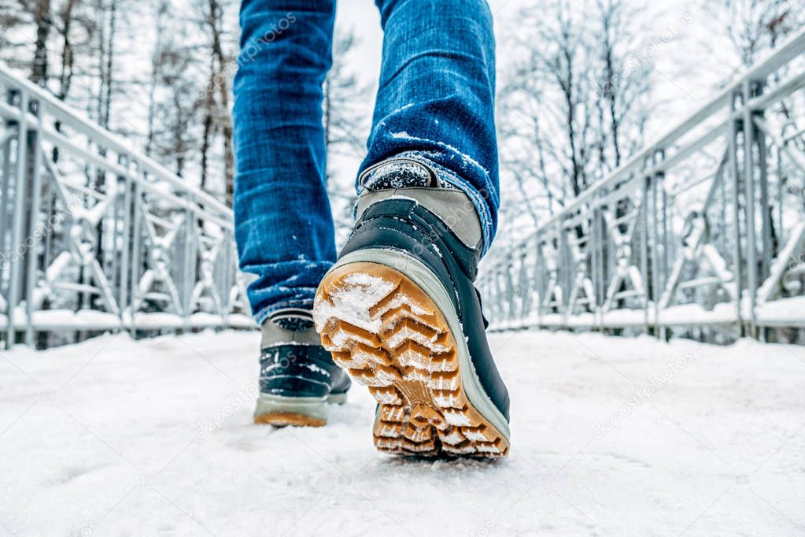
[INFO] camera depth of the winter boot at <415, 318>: 0.572 m.
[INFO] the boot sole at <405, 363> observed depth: 0.589 m.
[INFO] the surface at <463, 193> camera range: 0.647 m.
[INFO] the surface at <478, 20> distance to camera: 0.705 m.
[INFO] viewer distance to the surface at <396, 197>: 0.637 m.
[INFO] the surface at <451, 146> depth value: 0.649 m.
